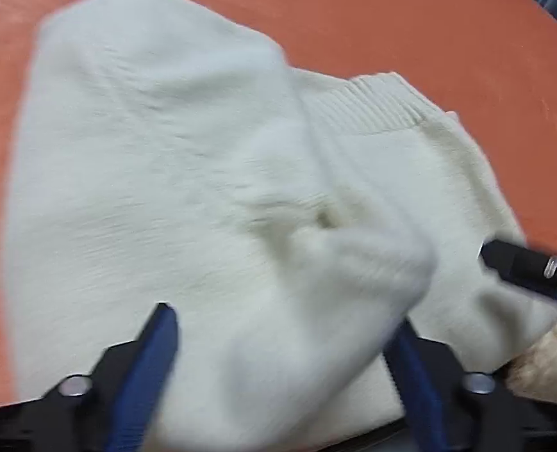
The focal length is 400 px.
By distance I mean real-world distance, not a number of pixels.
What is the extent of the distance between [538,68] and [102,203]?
69.2 centimetres

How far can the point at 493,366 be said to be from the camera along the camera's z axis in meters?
0.21

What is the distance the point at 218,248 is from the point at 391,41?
39.1cm

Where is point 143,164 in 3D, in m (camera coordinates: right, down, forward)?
(-0.054, -0.025, 0.151)

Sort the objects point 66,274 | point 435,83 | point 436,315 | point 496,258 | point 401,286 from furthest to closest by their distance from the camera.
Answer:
1. point 435,83
2. point 436,315
3. point 496,258
4. point 66,274
5. point 401,286

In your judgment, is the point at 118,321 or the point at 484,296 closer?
the point at 118,321

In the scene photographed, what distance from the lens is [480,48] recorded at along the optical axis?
490 millimetres

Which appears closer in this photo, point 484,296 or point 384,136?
point 484,296

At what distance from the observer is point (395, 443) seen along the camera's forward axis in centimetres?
20.6

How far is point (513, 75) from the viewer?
18.73 inches

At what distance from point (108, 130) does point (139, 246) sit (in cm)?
5.7

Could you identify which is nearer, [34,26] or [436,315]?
[436,315]

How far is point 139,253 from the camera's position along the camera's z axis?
0.441 feet

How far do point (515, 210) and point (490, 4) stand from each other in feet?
2.08

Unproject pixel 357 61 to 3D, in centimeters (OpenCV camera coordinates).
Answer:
(8.2, -16.9, 37.4)

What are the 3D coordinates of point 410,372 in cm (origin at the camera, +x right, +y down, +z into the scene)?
(3.2, 3.6, 8.7)

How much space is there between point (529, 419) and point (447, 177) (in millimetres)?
217

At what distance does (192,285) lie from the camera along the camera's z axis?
0.13 meters

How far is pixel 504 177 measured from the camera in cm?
33.3

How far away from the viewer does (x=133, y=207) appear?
0.461 ft

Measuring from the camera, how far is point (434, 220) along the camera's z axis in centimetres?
23.5

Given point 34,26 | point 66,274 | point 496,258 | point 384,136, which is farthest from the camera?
point 34,26

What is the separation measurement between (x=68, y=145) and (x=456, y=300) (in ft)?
0.71
